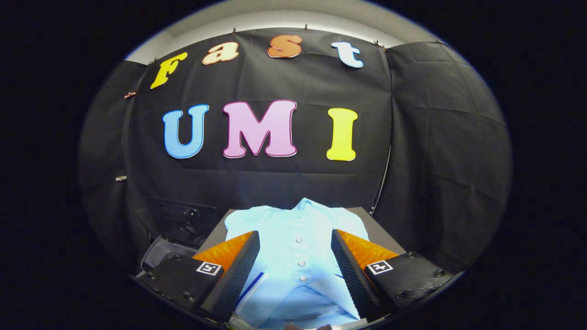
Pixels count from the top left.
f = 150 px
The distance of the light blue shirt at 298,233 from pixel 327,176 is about 0.546 m.
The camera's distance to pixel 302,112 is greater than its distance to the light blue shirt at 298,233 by 0.423 m.
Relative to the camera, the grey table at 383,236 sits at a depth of 0.260 m.
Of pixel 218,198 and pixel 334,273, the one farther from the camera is pixel 218,198.
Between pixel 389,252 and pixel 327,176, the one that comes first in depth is pixel 389,252.
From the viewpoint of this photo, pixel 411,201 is 0.624 m away.
